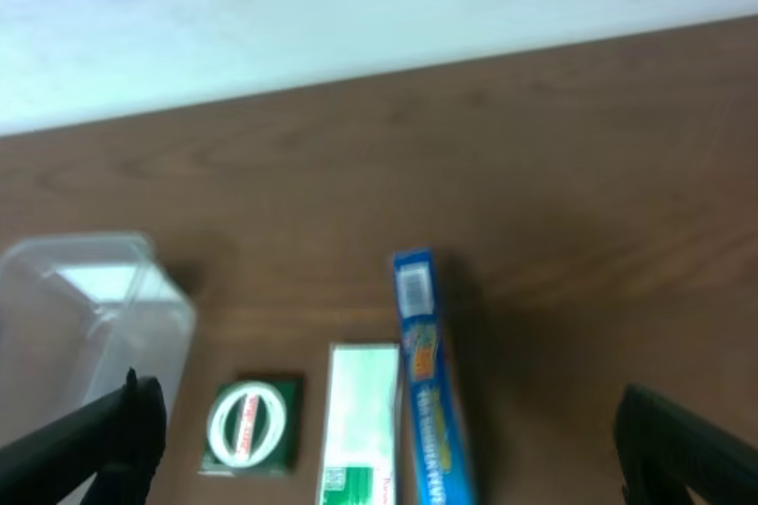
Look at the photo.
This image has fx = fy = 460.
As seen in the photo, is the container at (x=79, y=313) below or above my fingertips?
The container at (x=79, y=313) appears above the fingertips in the photo.
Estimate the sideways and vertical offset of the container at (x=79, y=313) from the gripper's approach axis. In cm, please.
Move the gripper 28.4cm to the left and 15.2cm down.
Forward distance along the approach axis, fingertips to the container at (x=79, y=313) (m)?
Around 0.276m to go.
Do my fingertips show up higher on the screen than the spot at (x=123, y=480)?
Yes.
